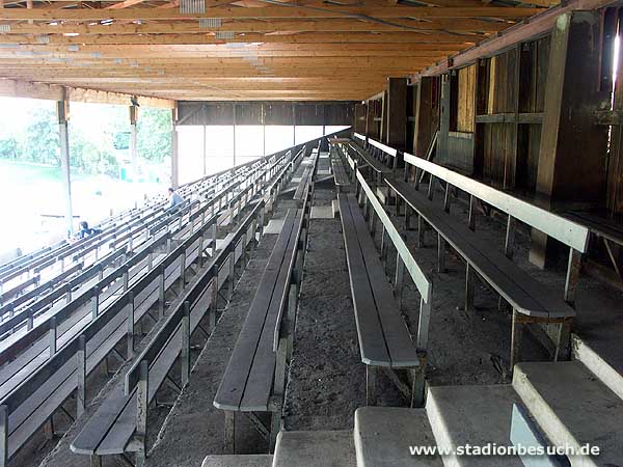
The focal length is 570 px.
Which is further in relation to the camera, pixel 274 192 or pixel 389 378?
pixel 274 192

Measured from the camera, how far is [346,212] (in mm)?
6133

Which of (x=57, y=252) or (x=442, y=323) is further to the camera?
(x=57, y=252)

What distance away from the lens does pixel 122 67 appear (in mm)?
9695

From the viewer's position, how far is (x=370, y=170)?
996 centimetres

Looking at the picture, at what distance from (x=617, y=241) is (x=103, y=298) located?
17.0 ft

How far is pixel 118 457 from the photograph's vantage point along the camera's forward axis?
3.34 metres

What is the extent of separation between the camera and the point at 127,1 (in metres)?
5.37

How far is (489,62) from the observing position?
619 centimetres

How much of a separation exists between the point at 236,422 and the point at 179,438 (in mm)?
313

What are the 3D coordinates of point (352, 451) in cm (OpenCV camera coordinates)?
(17, 90, 233)

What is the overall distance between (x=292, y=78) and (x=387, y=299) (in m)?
8.86

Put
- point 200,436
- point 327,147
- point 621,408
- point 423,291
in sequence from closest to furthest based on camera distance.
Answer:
point 621,408 → point 423,291 → point 200,436 → point 327,147

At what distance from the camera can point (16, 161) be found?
4497 centimetres

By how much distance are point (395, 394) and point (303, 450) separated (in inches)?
25.2

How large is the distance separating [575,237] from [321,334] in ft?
5.54

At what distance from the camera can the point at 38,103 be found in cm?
4388

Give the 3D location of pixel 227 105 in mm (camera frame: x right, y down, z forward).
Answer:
(-3358, -5151, 22766)

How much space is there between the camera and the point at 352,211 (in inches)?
245

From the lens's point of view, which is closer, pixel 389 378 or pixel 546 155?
pixel 389 378

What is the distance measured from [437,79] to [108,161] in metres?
43.9

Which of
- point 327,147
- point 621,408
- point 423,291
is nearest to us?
point 621,408

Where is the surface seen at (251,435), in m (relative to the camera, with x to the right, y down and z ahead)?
(-0.32, 1.08, 3.03)
